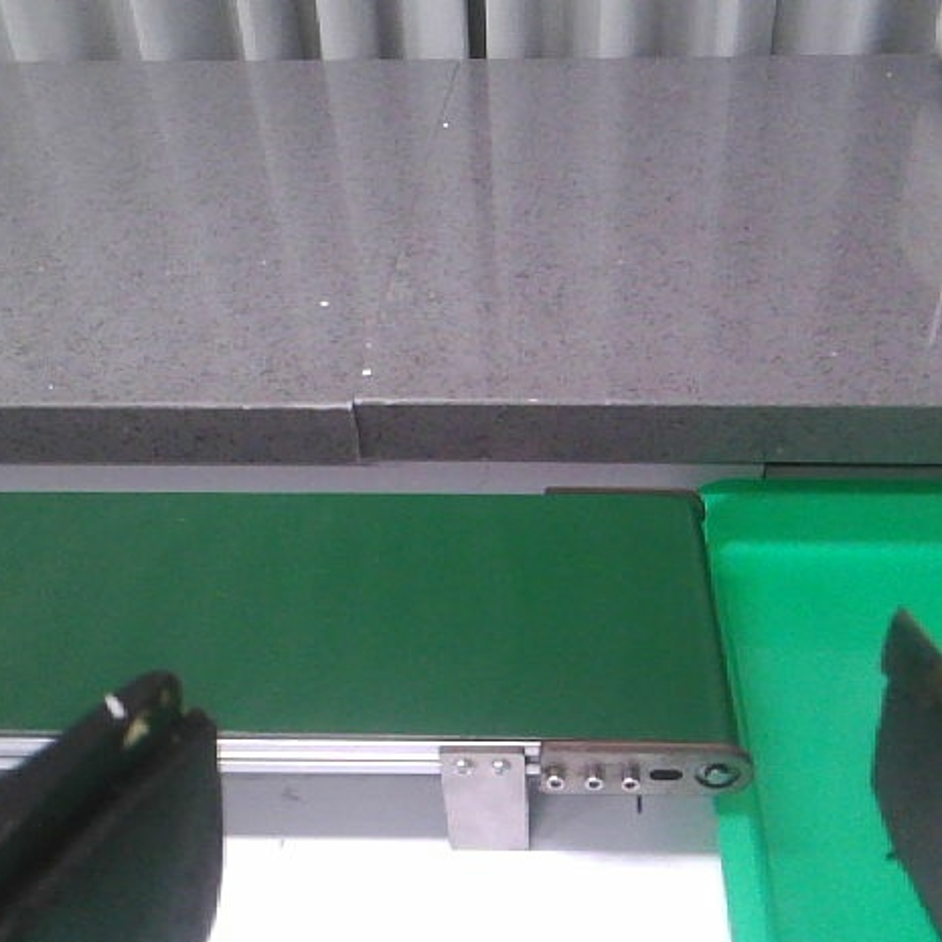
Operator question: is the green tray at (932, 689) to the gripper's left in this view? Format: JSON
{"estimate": false}
